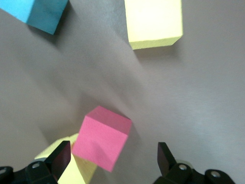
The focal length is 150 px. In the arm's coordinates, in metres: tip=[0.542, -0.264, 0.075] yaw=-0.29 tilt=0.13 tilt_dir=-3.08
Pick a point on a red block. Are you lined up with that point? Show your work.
Red block: pixel (101, 136)
Where the gripper would land: (117, 140)
Offset right in the picture ≈ -0.020 m
Offset up in the picture ≈ 0.005 m
Picture right, in the arm's axes = (cos(yaw), sin(yaw)) = (cos(-0.29), sin(-0.29)) = (0.958, -0.286)
Picture up, in the arm's axes = (-sin(yaw), cos(yaw)) = (0.286, 0.958)
Move = offset right · picture right + offset up · picture up = -0.020 · (0.958, -0.286) + 0.005 · (0.286, 0.958) = (-0.018, 0.011) m
Target = tip + move = (0.542, -0.264) + (-0.018, 0.011) = (0.524, -0.253) m
Length of the move = √((-0.018)² + 0.011²) = 0.021 m
Lined up (within 0.02 m)? 0.021 ≥ 0.02, so no
